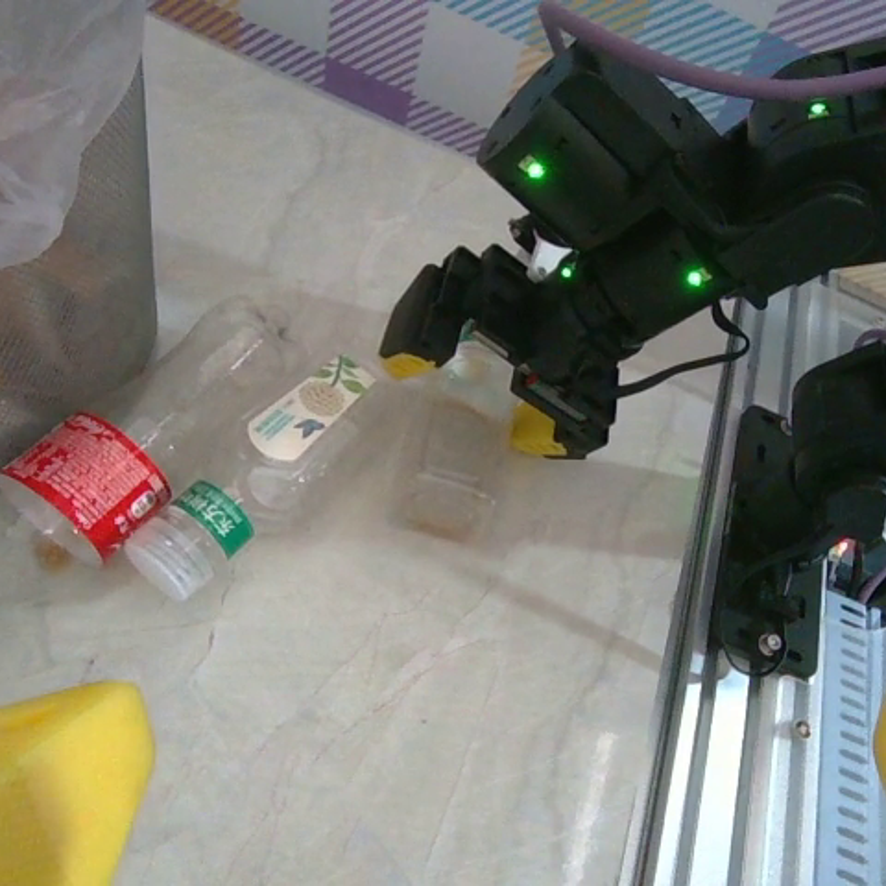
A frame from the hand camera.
| camera range to the red-labelled bottle seen at (85, 490) | 32.9 cm |
| the green-capped bottle seen at (268, 443) z-depth | 37.0 cm |
| the green-capped bottle seen at (268, 443) side-to-side offset | left by 12.1 cm |
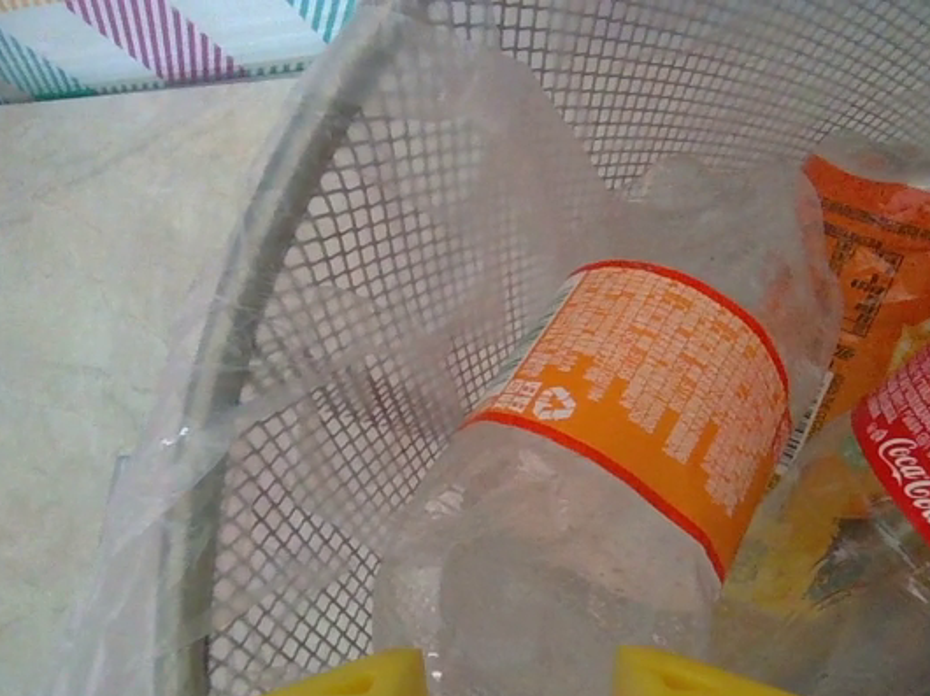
| camera range to the orange label seen at (637, 421) | 10.8 cm |
| the bin seen at (357, 333) z-depth | 12.0 cm |
| the orange label seen at (637, 421) side-to-side offset | right by 1.9 cm |
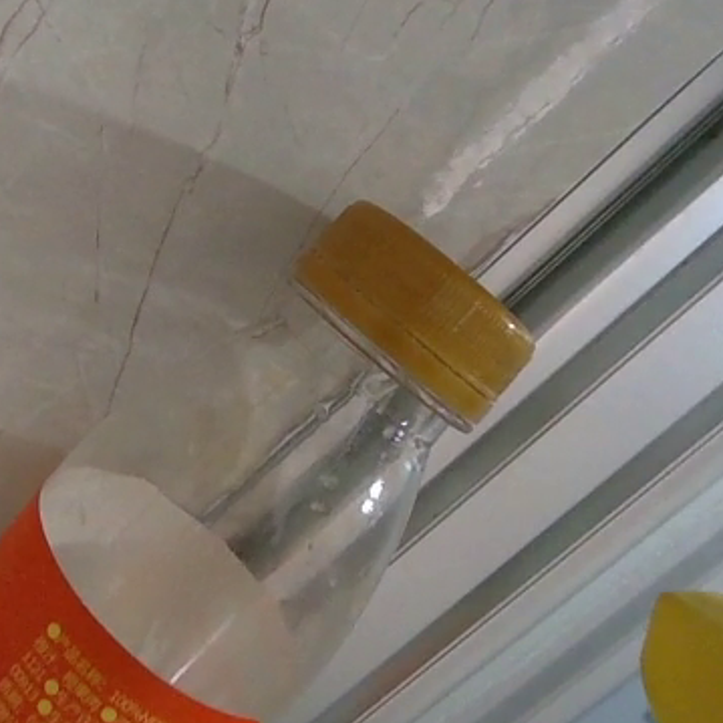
| camera range to the orange-labelled bottle seen at (115, 655) | 11.6 cm |
| the orange-labelled bottle seen at (115, 655) side-to-side offset | left by 2.3 cm |
